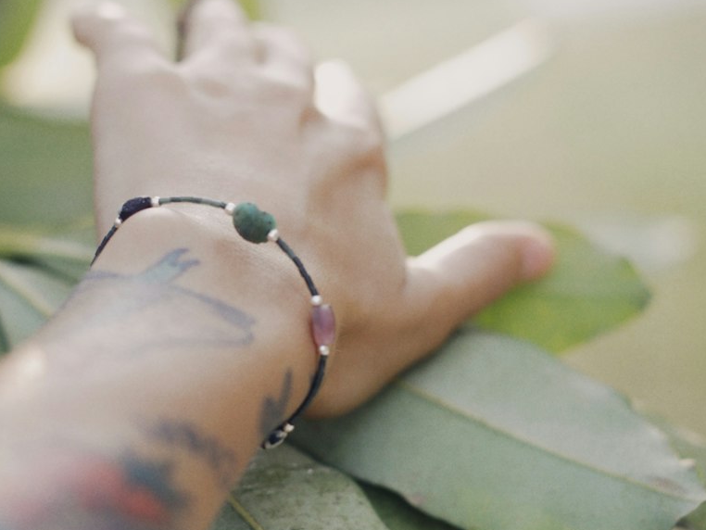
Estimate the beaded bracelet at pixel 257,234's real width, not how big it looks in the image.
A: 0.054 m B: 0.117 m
A

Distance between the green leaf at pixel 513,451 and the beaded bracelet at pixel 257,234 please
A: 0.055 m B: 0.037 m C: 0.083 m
C

